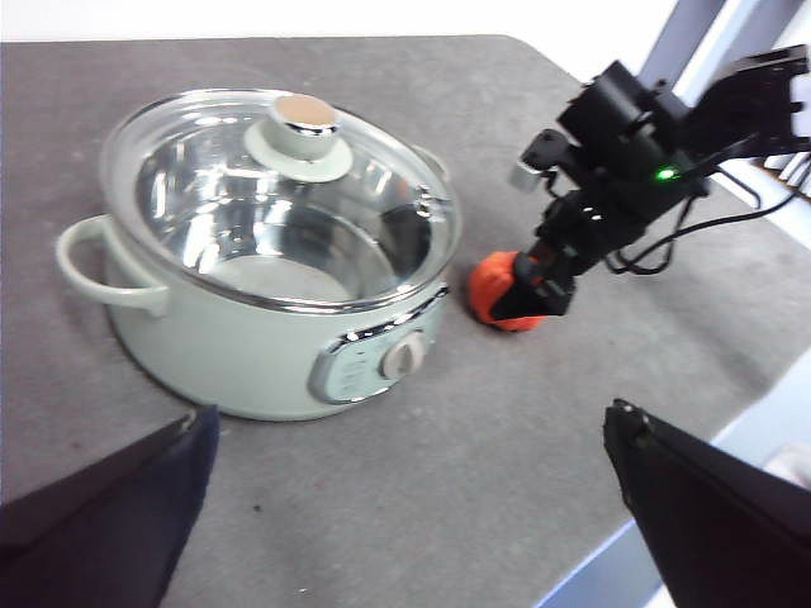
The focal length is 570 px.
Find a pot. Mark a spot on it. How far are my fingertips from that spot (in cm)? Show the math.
Where the fingertips would meet: at (414, 420), depth: about 13.3 cm
Pot: at (229, 356), depth: about 36.1 cm
Forward = object depth - fingertip depth = 36.1 - 13.3 = 22.8 cm
Right of the fingertips: about -11.6 cm
Down from the fingertips: about 0.6 cm
Distance = sqrt(forward^2 + right^2 + down^2) = sqrt(22.8^2 + (-11.6)^2 + 0.6^2) = 25.6 cm
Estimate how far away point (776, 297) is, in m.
0.75
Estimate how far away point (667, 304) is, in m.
0.68
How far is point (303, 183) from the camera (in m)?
0.39
